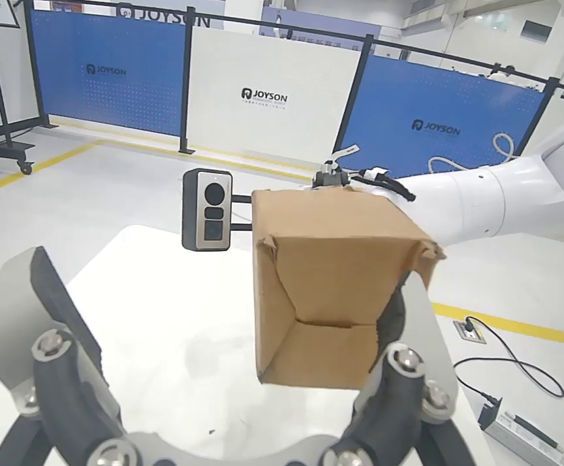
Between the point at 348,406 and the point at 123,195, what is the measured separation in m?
1.994

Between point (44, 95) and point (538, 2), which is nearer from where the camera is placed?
point (44, 95)

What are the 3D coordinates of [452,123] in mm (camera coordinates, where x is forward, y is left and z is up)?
(2732, -1348, 866)

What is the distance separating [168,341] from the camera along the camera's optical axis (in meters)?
0.383

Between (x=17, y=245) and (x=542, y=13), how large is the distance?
715.4 centimetres

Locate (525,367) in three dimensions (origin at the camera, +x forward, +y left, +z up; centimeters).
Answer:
(144.0, -107.3, -58.9)

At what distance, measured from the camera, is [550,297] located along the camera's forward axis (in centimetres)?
201.5

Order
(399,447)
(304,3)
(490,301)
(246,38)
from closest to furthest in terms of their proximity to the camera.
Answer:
(399,447), (490,301), (246,38), (304,3)

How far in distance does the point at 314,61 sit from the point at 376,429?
2841 millimetres

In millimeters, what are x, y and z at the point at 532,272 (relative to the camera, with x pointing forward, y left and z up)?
(2269, -1677, -264)

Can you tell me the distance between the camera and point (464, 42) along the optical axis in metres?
5.685

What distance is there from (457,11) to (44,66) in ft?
21.182

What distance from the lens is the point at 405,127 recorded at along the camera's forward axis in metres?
2.764

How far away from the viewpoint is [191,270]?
0.519 metres

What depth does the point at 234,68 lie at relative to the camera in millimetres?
2588

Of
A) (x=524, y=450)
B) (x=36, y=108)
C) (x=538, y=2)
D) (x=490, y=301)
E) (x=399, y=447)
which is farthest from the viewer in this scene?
(x=538, y=2)

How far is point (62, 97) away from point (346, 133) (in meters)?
2.657

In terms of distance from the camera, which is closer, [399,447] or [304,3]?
[399,447]

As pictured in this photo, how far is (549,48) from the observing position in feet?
15.729

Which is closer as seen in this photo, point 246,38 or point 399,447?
point 399,447

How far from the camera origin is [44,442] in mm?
60

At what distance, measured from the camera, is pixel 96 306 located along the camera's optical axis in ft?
1.304

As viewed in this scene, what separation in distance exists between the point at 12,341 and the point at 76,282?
44.1 cm
